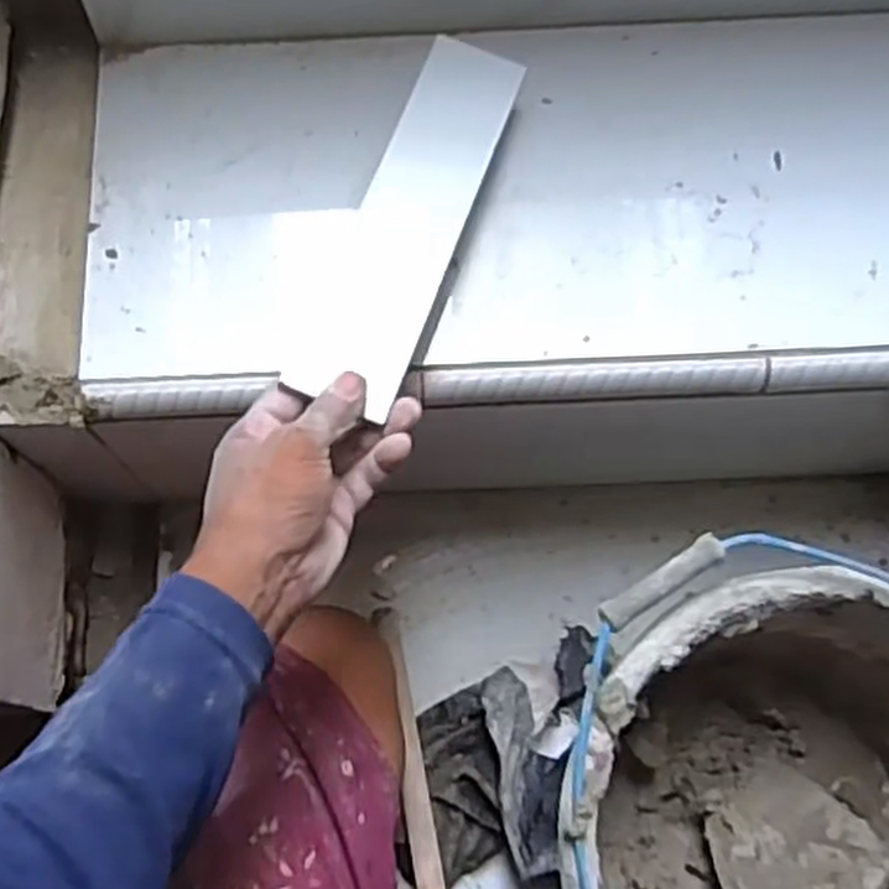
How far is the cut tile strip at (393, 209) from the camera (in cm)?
55.5
